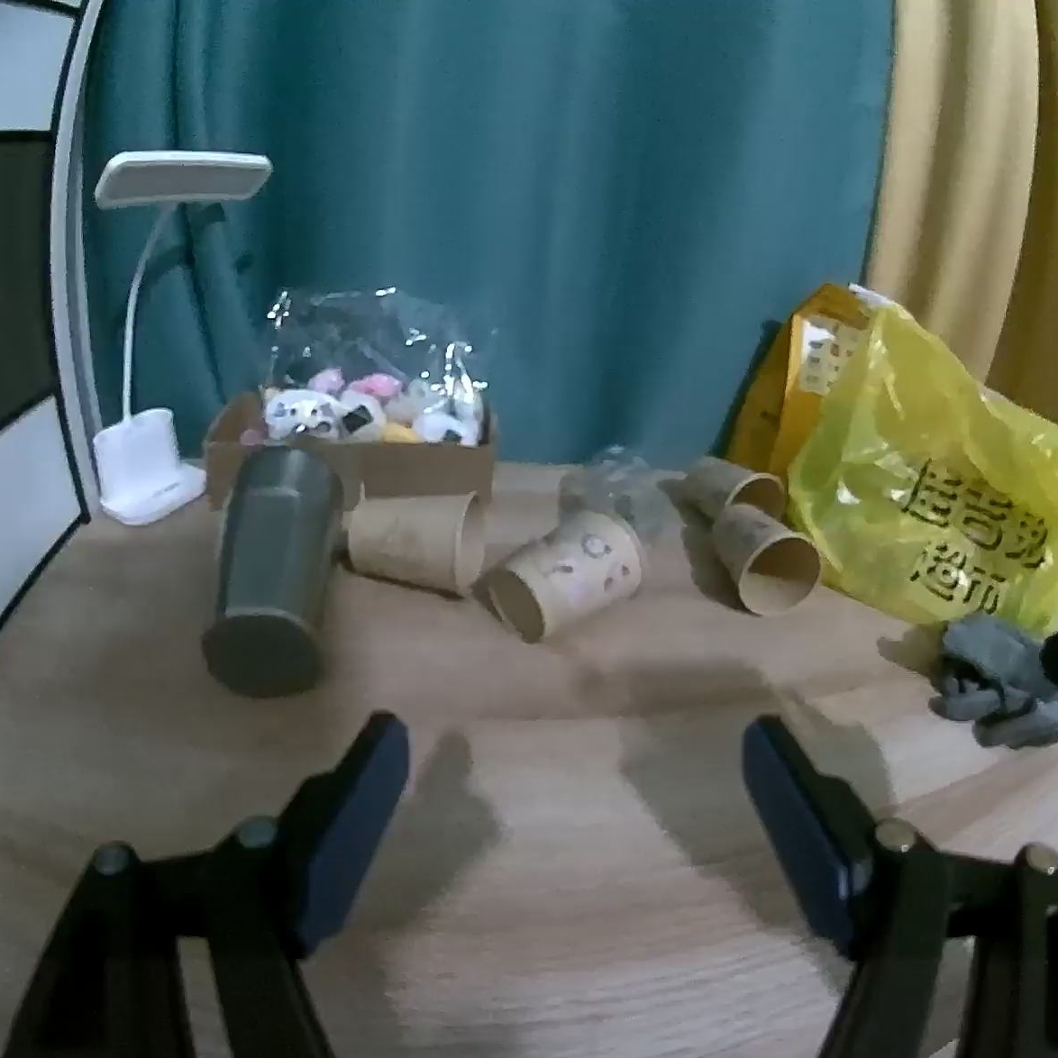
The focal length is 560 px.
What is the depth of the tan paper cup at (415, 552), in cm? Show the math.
Actual size: about 5.9 cm
Edge pixels: (415, 497), (415, 585)
Size in the image = 585 - 497 = 88 px
Depth = focal length * actual size / size in the image = 560 * 5.9 / 88 = 37.5 cm
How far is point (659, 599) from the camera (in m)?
0.416
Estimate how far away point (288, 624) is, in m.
0.249
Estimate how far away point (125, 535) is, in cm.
37.0
